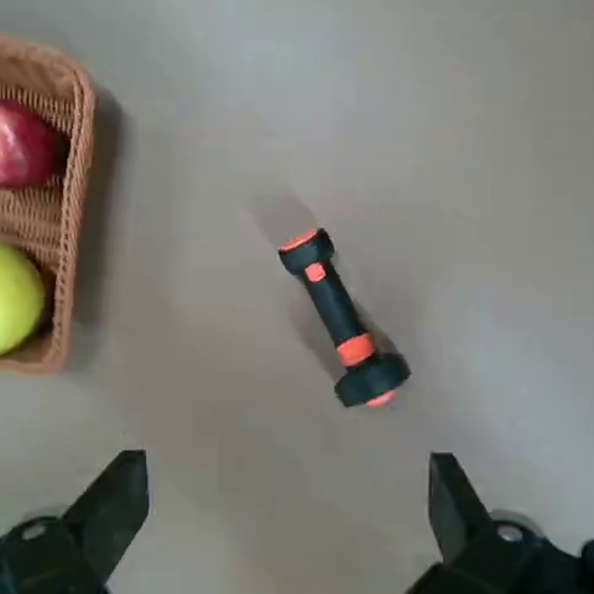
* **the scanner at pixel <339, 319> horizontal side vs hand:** right
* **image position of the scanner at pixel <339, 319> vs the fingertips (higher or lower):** higher
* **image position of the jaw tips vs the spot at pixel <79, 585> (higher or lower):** higher
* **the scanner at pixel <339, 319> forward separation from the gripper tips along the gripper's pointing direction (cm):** 28
